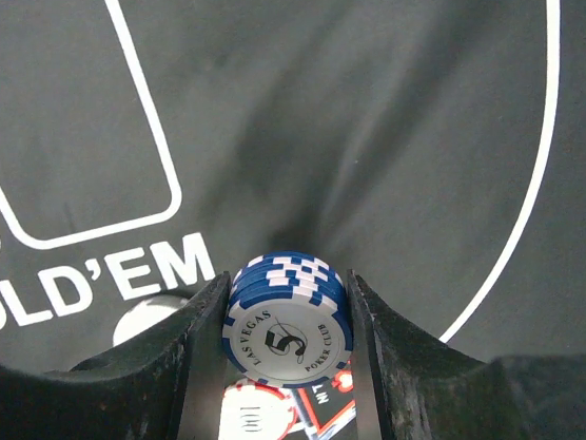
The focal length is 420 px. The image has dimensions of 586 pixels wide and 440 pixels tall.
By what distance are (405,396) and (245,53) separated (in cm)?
12.9

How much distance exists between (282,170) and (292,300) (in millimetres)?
62

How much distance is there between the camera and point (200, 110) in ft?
0.514

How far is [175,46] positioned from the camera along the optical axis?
0.149m

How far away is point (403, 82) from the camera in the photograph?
155 mm

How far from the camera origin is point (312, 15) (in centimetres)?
14.7

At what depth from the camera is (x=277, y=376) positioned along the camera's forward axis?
131 millimetres

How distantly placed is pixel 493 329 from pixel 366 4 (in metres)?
0.154

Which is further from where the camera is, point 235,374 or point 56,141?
point 235,374

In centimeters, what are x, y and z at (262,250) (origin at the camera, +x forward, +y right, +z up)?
(17.6, -1.3, -1.3)

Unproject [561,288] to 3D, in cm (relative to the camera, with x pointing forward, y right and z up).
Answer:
(18.6, 12.5, -3.2)

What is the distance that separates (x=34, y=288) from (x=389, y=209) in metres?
0.155

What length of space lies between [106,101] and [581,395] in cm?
16.4

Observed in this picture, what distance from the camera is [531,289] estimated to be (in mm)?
186

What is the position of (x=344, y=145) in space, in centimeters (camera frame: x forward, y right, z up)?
(16.2, 2.0, 2.9)

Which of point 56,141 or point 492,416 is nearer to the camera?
point 492,416

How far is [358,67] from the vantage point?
15.3 cm

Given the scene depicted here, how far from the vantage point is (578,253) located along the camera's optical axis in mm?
180

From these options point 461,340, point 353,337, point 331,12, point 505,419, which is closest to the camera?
point 505,419

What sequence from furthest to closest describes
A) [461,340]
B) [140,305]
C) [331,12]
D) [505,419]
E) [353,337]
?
1. [461,340]
2. [140,305]
3. [331,12]
4. [353,337]
5. [505,419]

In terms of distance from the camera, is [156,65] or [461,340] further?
[461,340]

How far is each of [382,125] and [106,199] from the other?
0.369 ft

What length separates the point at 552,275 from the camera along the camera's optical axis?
0.603 feet
